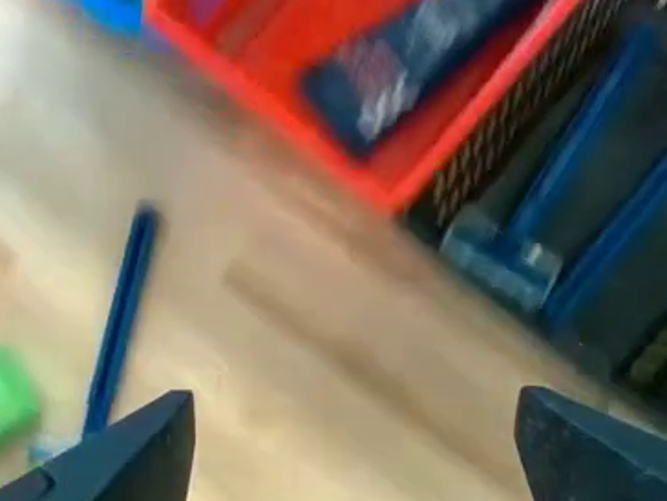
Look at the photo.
(1) Report fingertip-to-red basket at x=253, y=37 range. In cm, please.
Solution: Approximately 20 centimetres.
